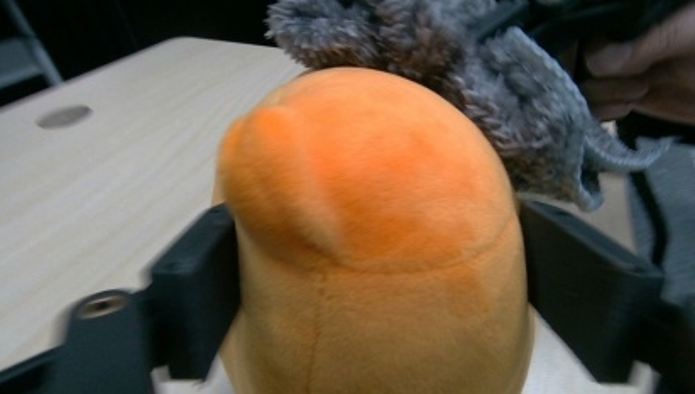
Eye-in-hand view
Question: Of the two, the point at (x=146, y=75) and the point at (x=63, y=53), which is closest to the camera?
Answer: The point at (x=146, y=75)

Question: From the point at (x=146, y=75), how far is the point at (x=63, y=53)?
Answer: 166.1cm

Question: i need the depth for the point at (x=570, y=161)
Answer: 12.3cm

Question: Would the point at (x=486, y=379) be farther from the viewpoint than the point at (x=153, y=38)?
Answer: No

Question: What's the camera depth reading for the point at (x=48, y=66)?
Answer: 163.7cm

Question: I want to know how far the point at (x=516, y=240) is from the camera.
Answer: 8.1cm

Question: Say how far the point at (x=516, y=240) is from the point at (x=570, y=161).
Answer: 6.1cm

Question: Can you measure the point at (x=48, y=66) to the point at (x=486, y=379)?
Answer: 216.6cm

